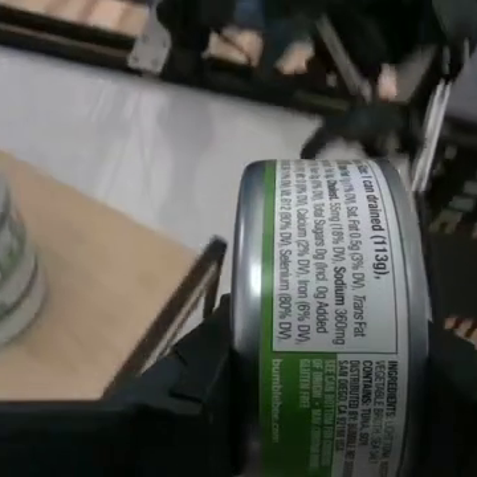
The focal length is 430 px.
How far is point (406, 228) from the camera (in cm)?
8.6
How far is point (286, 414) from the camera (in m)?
0.077
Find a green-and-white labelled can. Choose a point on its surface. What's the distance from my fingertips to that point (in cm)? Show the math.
Where the fingertips would meet: at (306, 318), depth ≈ 11.0 cm
Green-and-white labelled can: at (331, 304), depth ≈ 7.9 cm
Forward = object depth - fingertip depth = 7.9 - 11.0 = -3.1 cm
Right of the fingertips ≈ 0.2 cm
Down from the fingertips ≈ -0.8 cm
Total distance = √(forward² + right² + down²) = √((-3.1)² + 0.2² + (-0.8)²) = 3.2 cm
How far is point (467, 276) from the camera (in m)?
1.613
